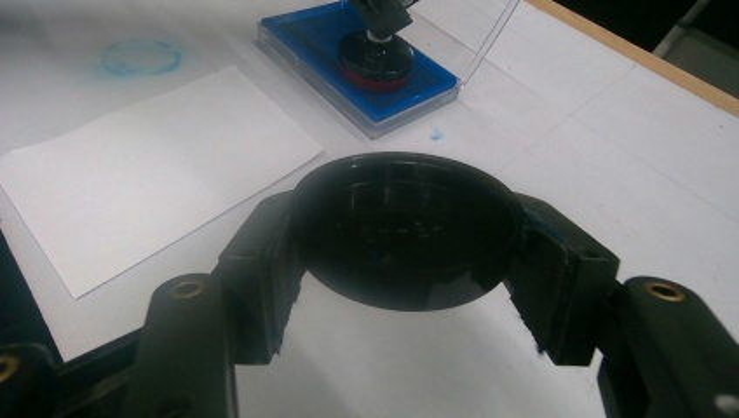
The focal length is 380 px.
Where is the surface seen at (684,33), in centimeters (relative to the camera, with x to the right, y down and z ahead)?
(108.6, -60.3, 129.7)

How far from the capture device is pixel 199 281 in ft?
0.23

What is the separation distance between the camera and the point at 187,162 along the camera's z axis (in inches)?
8.28

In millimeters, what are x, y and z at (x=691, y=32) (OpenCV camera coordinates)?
(1096, -601, 1281)

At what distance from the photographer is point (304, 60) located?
0.871 feet

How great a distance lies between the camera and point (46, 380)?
5.5 cm

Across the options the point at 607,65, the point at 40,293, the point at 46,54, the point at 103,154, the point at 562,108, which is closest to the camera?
the point at 40,293

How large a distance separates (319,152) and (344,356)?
0.400ft

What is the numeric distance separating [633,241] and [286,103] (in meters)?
0.24

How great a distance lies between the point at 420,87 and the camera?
265 mm

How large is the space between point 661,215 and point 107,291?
1.044 feet

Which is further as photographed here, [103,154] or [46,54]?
[46,54]

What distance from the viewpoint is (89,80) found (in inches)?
9.39

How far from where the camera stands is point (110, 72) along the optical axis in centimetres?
24.6

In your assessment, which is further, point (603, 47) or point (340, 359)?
point (603, 47)

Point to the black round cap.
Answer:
[405, 230]

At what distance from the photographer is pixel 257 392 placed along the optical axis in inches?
5.79

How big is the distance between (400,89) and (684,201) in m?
0.21
